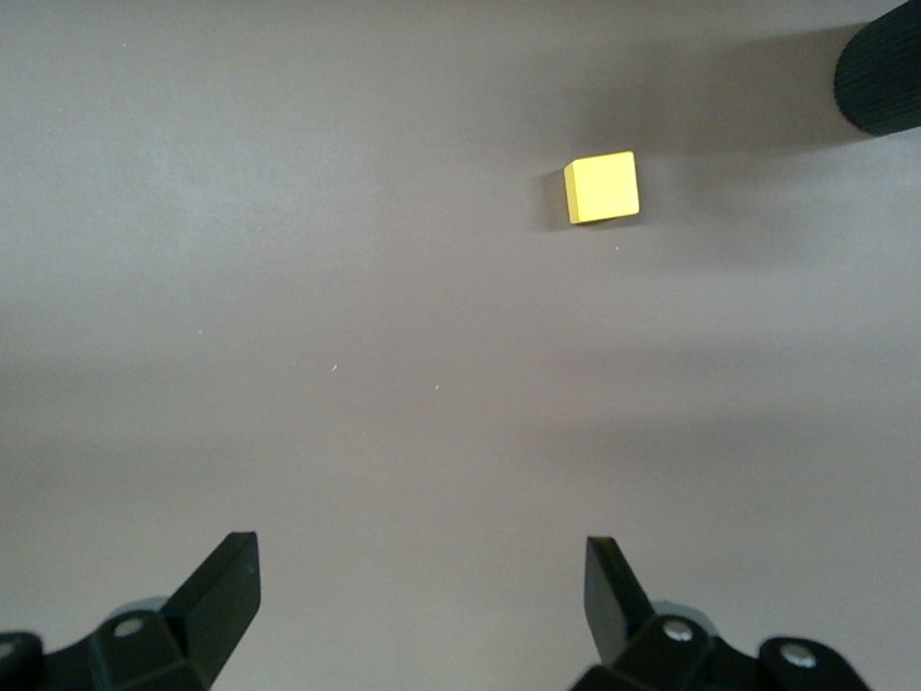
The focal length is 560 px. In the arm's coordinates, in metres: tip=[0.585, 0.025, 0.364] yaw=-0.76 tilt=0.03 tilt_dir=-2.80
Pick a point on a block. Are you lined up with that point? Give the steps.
Block: at (602, 189)
Spot straight below the gripper: (454, 353)
Error right in the image ≈ 0.122 m
Error up in the image ≈ 0.143 m
Image right, in the arm's axes = (cos(yaw), sin(yaw)) = (cos(-0.76), sin(-0.76)) = (0.725, -0.689)
Image up, in the arm's axes = (-sin(yaw), cos(yaw)) = (0.689, 0.725)
Move = error right · image right + error up · image up = 0.122 · (0.725, -0.689) + 0.143 · (0.689, 0.725) = (0.187, 0.020) m
Goal = tip + move = (0.585, 0.025) + (0.187, 0.020) = (0.772, 0.045) m
Distance to move = √(0.187² + 0.020²) = 0.188 m
Lined up (within 0.02 m)? 0.188 ≥ 0.02, so no
